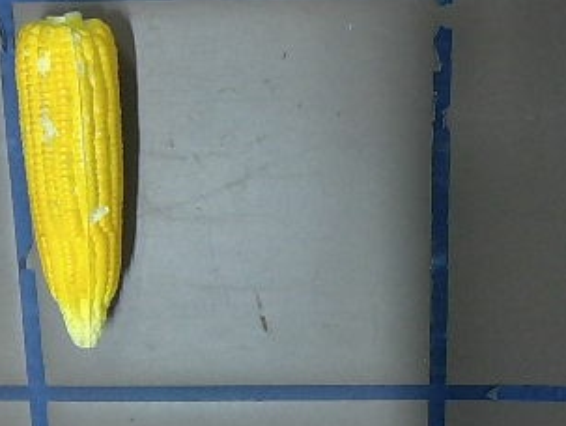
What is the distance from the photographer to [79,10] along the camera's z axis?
471 millimetres

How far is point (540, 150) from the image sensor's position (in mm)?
477

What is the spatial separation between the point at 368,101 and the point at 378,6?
0.05m

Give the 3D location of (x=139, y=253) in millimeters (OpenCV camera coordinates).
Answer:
(-83, 23, 510)

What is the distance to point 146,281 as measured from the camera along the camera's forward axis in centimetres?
51.4

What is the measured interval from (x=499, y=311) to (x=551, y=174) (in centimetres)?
8.6

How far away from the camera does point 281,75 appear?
18.67 inches

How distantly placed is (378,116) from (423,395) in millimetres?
171

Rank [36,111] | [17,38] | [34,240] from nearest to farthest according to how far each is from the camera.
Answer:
[36,111]
[17,38]
[34,240]

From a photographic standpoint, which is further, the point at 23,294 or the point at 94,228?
the point at 23,294

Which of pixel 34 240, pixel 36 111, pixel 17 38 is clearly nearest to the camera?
pixel 36 111

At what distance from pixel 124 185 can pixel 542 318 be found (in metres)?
0.25

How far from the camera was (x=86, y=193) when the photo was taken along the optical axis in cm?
45.6

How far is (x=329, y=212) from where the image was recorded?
1.623 ft

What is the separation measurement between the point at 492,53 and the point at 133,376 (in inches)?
11.14

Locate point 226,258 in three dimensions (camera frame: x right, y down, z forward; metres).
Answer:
(-0.032, 0.026, 0.507)

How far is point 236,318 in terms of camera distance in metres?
0.52

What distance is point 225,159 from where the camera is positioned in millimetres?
490

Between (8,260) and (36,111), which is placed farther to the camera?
(8,260)

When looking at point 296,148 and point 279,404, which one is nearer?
point 296,148

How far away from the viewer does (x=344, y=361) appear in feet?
1.71

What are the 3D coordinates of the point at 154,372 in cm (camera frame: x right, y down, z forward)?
(-7.7, 9.5, 53.0)
